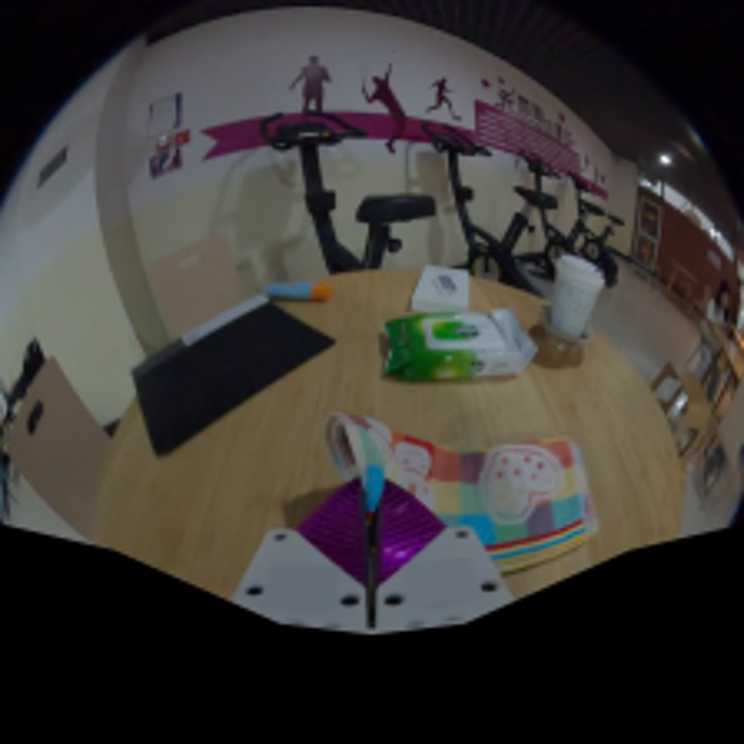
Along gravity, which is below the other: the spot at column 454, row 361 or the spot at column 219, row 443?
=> spot at column 219, row 443
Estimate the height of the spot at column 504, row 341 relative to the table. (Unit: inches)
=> 1.6
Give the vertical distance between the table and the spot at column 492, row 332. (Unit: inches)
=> 1.7
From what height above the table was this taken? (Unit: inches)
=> 10.4
